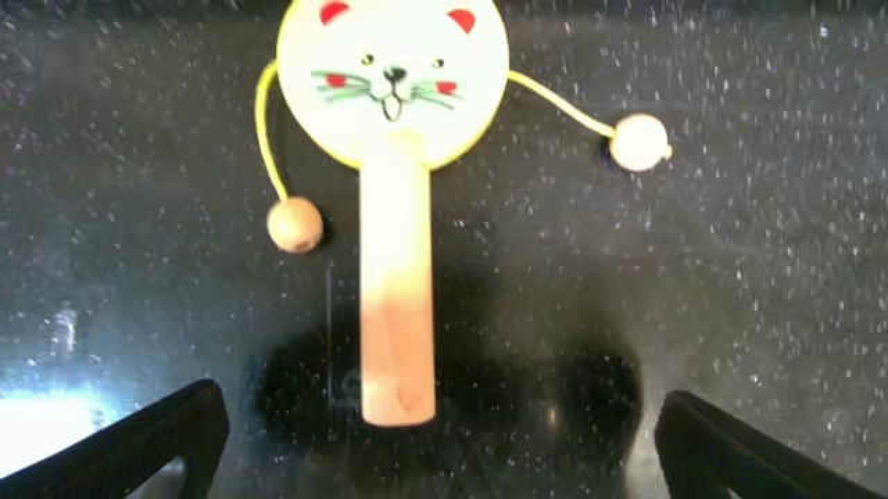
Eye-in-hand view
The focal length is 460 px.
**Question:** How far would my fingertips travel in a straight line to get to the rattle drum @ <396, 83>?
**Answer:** 6.8 cm

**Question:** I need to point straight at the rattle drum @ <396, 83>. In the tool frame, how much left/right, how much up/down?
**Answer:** 1.1 cm left; 6.0 cm up

